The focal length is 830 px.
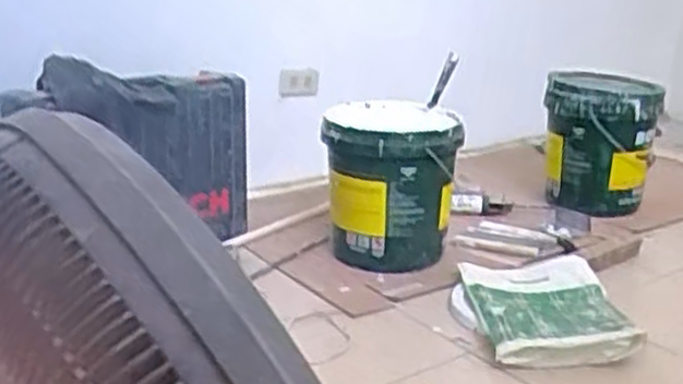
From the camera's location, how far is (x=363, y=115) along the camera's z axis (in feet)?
7.79

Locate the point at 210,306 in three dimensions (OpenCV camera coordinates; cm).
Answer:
(-7.2, 6.3, 45.9)

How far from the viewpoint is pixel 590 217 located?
2345mm

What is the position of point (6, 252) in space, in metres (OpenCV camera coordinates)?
(-0.198, 0.036, 0.504)

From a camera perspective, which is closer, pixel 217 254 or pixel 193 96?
pixel 217 254

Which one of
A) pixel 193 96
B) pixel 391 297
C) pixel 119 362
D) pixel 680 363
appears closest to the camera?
pixel 119 362

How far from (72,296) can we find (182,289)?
0.210 ft

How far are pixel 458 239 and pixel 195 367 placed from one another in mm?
1711

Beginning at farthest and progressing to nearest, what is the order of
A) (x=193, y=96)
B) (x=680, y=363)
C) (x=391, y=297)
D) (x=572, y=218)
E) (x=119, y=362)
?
(x=572, y=218) > (x=193, y=96) > (x=391, y=297) > (x=680, y=363) > (x=119, y=362)

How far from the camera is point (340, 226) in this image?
207.6cm

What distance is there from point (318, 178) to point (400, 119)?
0.44m

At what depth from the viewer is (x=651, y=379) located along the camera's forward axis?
1.44 metres

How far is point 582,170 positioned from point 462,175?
16.09 inches

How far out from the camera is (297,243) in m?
2.17

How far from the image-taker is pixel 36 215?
0.51 metres

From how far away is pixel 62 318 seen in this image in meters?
0.47

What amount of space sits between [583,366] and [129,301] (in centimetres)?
118.0

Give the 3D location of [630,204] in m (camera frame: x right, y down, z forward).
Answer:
(0.803, 0.035, 2.280)

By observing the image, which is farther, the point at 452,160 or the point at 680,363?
the point at 452,160

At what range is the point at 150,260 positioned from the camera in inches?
18.51

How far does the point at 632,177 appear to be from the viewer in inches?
89.33

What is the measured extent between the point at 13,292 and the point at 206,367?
12.6 cm
